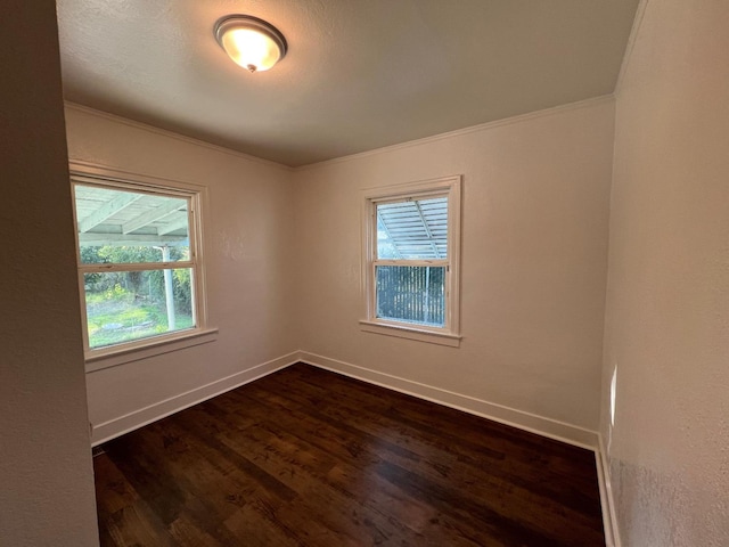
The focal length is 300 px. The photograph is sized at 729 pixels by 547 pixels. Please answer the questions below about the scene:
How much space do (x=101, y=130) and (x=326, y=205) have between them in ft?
6.25

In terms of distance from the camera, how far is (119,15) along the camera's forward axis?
1269 mm

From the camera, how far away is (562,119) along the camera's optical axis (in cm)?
205

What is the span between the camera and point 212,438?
223cm

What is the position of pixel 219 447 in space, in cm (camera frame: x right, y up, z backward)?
(-104, -124, -212)

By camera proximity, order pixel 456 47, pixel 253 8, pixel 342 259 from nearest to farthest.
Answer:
pixel 253 8 < pixel 456 47 < pixel 342 259

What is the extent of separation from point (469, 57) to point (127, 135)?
8.04ft

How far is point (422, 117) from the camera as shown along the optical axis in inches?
87.8

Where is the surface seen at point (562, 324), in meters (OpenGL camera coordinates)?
(1.43, -0.37, -2.14)

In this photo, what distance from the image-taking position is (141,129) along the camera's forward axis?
231cm

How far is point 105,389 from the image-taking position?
87.0 inches

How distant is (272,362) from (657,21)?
3.69 metres

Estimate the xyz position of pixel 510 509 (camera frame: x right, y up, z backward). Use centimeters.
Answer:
(79, -128, -161)

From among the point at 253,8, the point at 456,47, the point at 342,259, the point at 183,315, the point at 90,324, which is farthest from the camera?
the point at 342,259

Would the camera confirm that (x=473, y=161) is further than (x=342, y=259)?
No

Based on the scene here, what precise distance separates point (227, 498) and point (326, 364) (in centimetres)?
184

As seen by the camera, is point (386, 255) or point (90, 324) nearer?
point (90, 324)

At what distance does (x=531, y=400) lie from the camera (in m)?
2.29

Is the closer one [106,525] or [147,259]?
[106,525]

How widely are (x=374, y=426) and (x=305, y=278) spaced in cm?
187

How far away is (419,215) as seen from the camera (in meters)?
2.83

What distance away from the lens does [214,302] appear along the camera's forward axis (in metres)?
2.86

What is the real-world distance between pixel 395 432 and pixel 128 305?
2.34m
